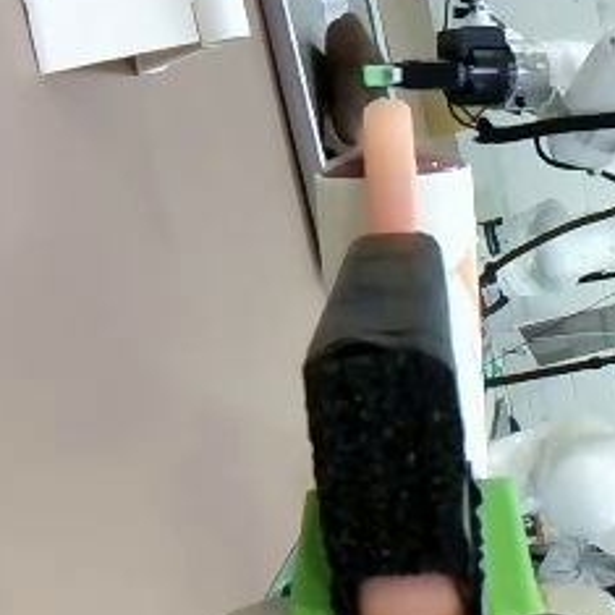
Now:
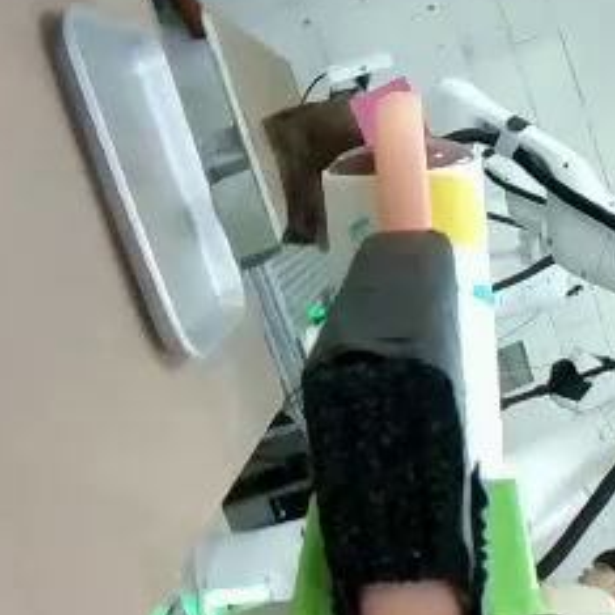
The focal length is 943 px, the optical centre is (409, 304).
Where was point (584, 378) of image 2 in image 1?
out of view
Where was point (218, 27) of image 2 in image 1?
out of view
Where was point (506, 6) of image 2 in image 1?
out of view
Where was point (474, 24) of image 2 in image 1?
out of view
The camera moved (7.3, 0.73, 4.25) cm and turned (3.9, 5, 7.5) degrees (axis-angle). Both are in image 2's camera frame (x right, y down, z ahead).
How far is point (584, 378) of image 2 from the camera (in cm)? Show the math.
In image 1: out of view, so can't triangulate
Depth ≈ 282.0 cm
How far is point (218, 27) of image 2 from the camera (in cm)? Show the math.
In image 1: out of view, so can't triangulate
Depth ≈ 233.2 cm
